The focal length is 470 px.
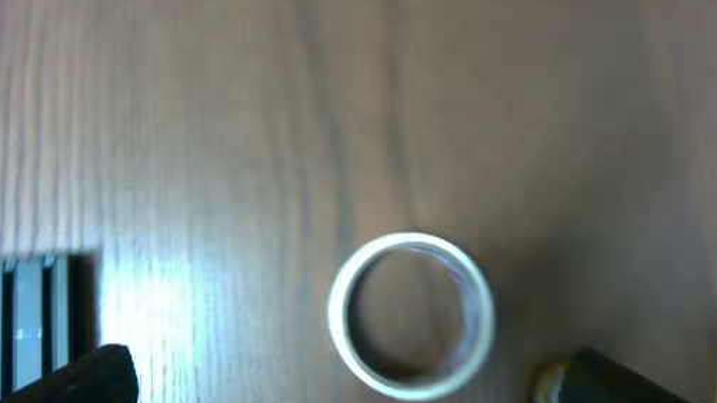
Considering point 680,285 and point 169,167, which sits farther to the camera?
point 680,285

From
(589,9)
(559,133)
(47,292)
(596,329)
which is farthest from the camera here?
(589,9)

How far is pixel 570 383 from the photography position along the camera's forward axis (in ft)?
0.306

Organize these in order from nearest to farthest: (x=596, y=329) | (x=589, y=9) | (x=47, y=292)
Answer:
1. (x=47, y=292)
2. (x=596, y=329)
3. (x=589, y=9)

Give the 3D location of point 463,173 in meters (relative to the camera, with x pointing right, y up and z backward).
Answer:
(0.067, 0.018, -0.300)

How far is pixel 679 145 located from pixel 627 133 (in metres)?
0.038

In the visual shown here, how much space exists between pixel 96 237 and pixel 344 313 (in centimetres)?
15.3

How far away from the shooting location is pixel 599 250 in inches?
11.85

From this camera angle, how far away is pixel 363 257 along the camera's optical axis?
264 millimetres

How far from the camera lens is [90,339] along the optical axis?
10.09 inches

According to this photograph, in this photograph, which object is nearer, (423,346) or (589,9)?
(423,346)

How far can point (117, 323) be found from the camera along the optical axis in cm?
25.9

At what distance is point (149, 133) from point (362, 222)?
0.465ft

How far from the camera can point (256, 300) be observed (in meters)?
0.271

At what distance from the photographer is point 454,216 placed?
0.966 feet

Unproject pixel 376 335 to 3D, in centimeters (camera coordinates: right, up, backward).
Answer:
(1.0, -8.0, -27.5)

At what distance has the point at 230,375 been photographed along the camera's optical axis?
0.261 meters

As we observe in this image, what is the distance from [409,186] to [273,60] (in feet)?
0.391

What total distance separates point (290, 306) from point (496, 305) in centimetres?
12.6

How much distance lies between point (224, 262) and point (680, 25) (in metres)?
0.358

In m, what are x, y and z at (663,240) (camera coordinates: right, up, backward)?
(0.200, -0.026, -0.307)

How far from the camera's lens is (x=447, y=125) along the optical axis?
30.5 centimetres

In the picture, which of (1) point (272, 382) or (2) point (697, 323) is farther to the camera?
(2) point (697, 323)
